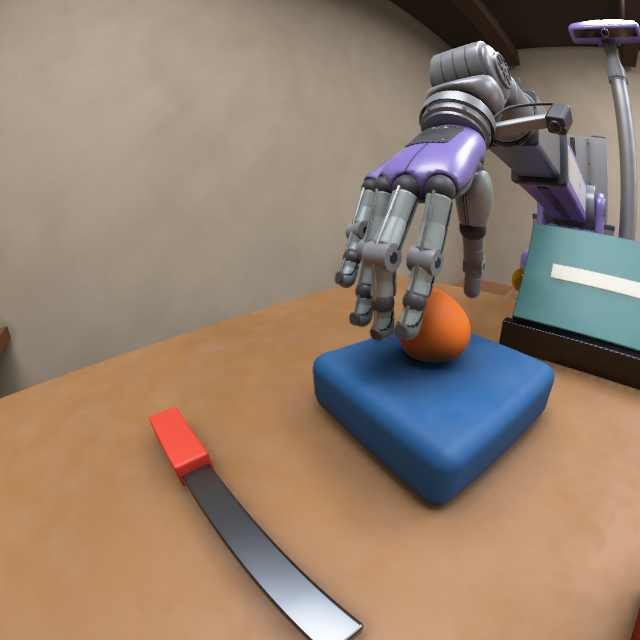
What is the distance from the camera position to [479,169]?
177 millimetres

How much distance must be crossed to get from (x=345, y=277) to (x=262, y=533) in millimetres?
158

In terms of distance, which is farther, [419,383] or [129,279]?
[129,279]

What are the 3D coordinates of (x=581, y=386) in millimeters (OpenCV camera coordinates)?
(268, 68, 235)

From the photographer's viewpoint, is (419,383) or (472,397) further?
(419,383)

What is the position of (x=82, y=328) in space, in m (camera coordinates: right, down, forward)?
(-0.891, 0.032, 0.932)

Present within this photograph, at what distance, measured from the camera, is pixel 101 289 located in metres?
0.958

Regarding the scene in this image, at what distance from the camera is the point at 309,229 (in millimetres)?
1553

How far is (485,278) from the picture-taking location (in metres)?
3.068

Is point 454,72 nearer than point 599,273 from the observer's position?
Yes

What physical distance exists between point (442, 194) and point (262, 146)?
1361mm

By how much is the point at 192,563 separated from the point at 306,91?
177.2 cm

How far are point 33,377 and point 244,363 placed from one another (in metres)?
1.115

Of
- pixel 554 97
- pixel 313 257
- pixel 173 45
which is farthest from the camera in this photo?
pixel 554 97

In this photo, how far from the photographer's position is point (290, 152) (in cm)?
135.9

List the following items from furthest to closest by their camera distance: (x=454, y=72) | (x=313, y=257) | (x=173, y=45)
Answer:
(x=313, y=257) > (x=173, y=45) > (x=454, y=72)

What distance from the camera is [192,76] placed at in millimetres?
937

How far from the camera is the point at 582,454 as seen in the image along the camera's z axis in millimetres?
160

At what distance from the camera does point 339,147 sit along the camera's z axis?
154.7 cm

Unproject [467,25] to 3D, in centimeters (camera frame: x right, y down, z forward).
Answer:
(130.9, -261.4, 164.6)

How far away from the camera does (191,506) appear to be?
16.2 centimetres

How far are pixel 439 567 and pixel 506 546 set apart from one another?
4.1 centimetres

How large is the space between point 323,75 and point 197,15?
764 millimetres
